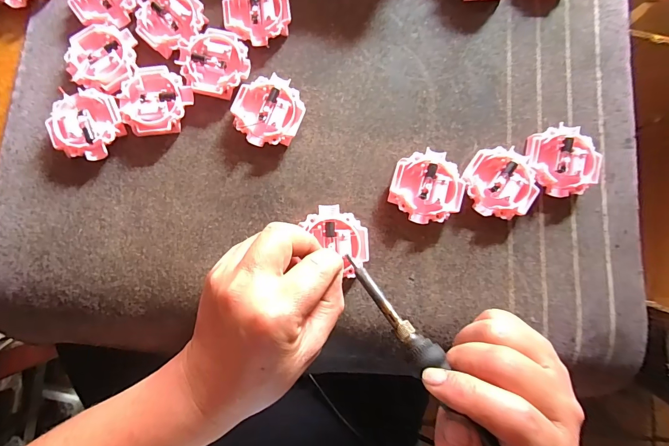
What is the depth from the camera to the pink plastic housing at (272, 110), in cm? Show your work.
Edge pixels: (230, 110), (305, 110)
Actual span across the view ≈ 5.8 cm
Span in pixels = 305 - 230 = 75 px
Focal length ≈ 350 px
Depth = focal length * actual span / span in pixels = 350 * 5.8 / 75 = 27.1 cm
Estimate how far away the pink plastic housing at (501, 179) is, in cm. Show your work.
Edge pixels: (464, 185), (537, 185)
Actual span across the view ≈ 5.6 cm
Span in pixels = 537 - 464 = 73 px
Depth = focal length * actual span / span in pixels = 350 * 5.6 / 73 = 26.8 cm
